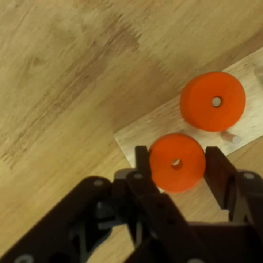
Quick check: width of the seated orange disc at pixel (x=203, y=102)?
Approx. 38mm.

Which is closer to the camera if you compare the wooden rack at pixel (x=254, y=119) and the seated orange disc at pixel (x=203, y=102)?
The seated orange disc.

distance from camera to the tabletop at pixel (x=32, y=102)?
Approx. 193mm.

